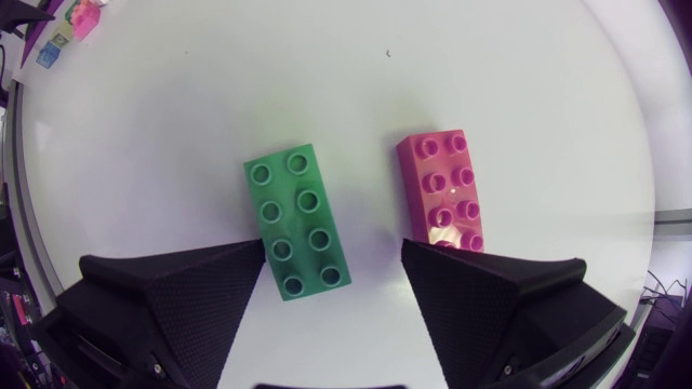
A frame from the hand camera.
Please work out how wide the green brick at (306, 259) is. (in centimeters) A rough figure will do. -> 3 cm.
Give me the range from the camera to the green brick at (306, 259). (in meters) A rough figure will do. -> 0.10 m.
